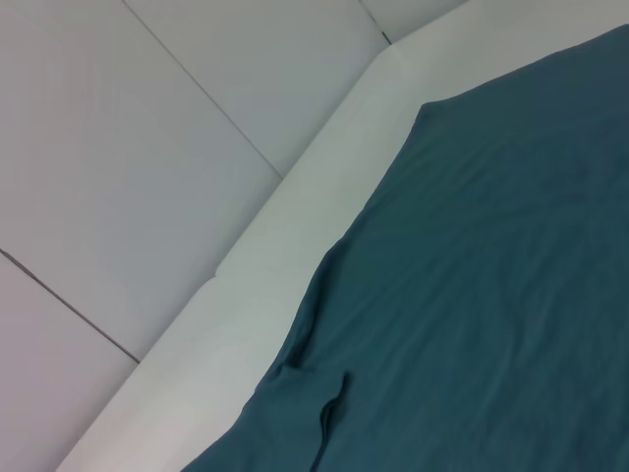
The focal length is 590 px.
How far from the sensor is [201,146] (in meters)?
0.909

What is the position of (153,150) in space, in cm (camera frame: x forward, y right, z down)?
(86.3, -24.0, -12.7)

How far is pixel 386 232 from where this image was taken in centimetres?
58.6

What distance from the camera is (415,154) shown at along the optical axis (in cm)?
67.0

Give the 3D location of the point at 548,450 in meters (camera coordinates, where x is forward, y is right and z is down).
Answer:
(0.299, 0.114, 0.106)

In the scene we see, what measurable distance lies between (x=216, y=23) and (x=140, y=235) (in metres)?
0.353

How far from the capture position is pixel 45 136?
2.548 feet

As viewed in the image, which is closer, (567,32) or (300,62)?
(567,32)

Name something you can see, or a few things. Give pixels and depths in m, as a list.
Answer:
- shirt [491, 295]: 0.412 m
- grey tiled floor [147, 147]: 0.858 m

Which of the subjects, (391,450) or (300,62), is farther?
(300,62)

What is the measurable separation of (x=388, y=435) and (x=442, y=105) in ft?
1.477

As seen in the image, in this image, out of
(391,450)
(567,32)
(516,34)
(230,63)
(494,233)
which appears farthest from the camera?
(230,63)

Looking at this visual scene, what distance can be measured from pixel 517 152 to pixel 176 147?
528 millimetres

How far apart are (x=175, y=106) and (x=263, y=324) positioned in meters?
0.409

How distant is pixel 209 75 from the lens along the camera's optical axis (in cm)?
92.1

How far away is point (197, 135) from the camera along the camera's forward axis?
2.965 feet

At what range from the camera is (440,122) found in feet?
2.257

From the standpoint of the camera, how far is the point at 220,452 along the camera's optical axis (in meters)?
0.478
